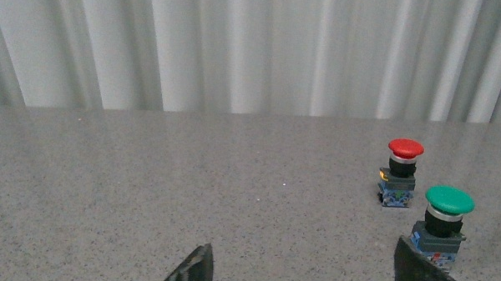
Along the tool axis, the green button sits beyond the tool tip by 0.151 m.
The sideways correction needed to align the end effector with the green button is 0.140 m right.
